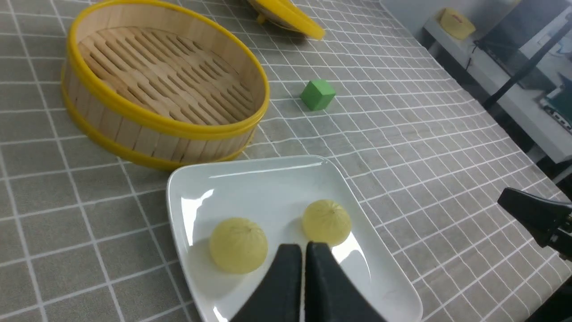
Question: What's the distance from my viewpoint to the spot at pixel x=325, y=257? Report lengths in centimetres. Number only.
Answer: 10.7

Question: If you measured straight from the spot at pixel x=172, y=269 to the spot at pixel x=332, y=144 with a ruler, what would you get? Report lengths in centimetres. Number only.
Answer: 33.7

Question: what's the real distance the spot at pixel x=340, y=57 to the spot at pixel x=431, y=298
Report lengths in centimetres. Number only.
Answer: 54.1

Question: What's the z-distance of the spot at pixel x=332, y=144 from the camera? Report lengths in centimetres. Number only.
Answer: 61.7

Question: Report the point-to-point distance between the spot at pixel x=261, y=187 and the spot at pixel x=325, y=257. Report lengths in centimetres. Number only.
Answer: 36.0

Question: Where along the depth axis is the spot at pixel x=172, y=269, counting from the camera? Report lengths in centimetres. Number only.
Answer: 35.2

